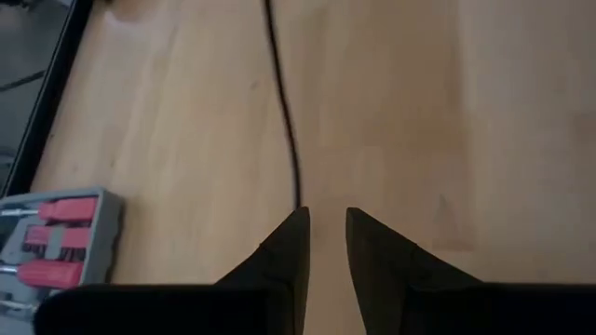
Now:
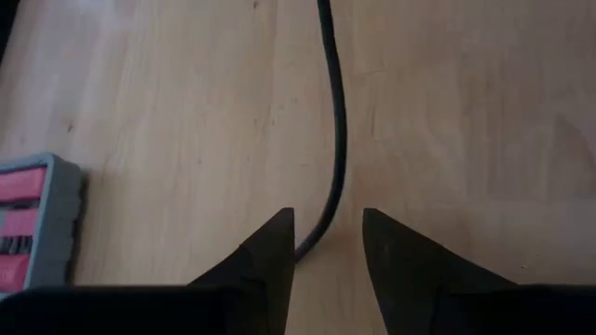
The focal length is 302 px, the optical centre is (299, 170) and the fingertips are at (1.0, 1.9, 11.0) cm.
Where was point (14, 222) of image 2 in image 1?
[71, 237]
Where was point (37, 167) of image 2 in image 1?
[91, 196]
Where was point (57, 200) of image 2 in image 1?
[104, 223]
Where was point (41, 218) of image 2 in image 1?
[93, 235]
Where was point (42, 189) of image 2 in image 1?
[94, 213]
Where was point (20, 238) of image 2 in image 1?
[74, 249]
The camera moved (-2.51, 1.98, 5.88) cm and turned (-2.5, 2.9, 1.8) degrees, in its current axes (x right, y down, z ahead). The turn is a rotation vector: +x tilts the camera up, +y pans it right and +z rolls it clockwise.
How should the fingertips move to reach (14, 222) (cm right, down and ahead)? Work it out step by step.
Same point in image 1: (71, 237)
Lens distortion: small
Without the rotation = (71, 237) rotated by (2.5, -2.9, -1.8) degrees = (50, 233)
Disparity in x = 50 - 14 = 36 px
Pixels from centre = 50 - 299 = -249 px
Depth = (focal length * move right - pixels from centre * move ahead) / disparity = (302 * (-2.51) - (-249) * 5.88) / 36 = (-758.02 - (-1464.12)) / 36 = 706.1 / 36 = 19.6 cm
Right of the camera: about -18.8 cm
Down from the camera: about 3.4 cm
From the fingertips = (right, down, depth) - fingertips = (-18.8, 3.4, 19.6) - (1.0, 1.9, 11.0) = (-19.8, 1.5, 8.6) cm
Between the fingers? no
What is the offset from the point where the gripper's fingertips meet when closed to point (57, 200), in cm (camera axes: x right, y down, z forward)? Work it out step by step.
Same point in image 1: (104, 223)
Lens distortion: small
Without the rotation = (104, 223) rotated by (2.5, -2.9, -1.8) degrees = (85, 218)
Disparity in x = 85 - 57 = 28 px
Pixels from centre = 85 - 299 = -214 px
Depth = (focal length * move right - pixels from centre * move ahead) / disparity = (302 * (-2.51) - (-214) * 5.88) / 28 = (-758.02 - (-1258.32)) / 28 = 500.3 / 28 = 17.9 cm
Right of the camera: about -14.6 cm
Down from the camera: about 1.8 cm
From the fingertips = (right, down, depth) - fingertips = (-14.6, 1.8, 17.9) - (1.0, 1.9, 11.0) = (-15.6, -0.1, 6.9) cm
Between the fingers? no
